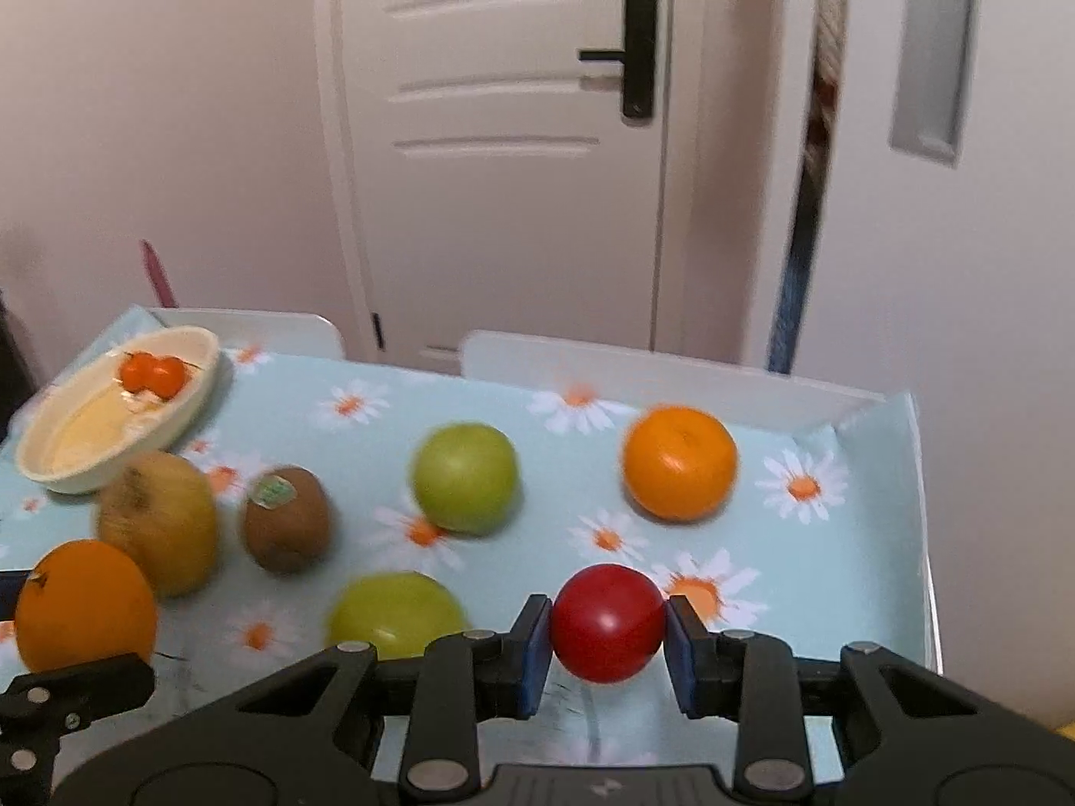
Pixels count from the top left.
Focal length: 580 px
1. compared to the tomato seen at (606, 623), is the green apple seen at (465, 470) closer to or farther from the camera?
farther
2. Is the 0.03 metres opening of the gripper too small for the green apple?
Yes.
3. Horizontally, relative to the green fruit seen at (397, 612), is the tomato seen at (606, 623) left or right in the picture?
right
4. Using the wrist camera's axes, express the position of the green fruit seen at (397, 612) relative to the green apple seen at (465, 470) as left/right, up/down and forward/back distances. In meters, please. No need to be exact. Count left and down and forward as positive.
0.01, 0.05, -0.07
